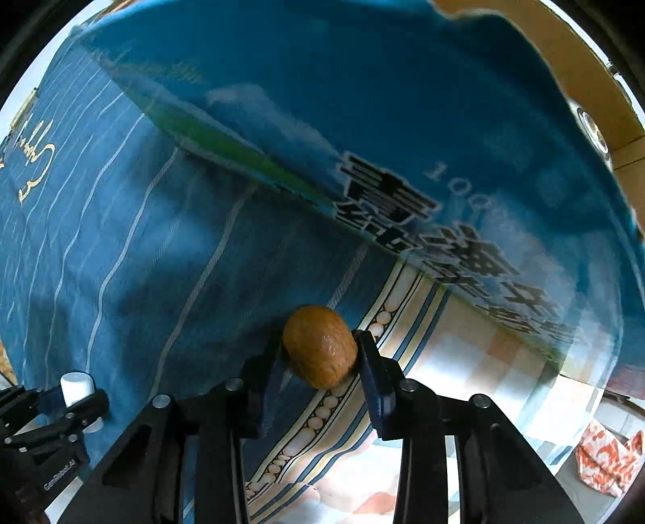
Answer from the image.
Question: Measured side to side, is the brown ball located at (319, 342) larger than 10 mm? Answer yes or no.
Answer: yes

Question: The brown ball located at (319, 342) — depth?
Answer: about 0.098 m

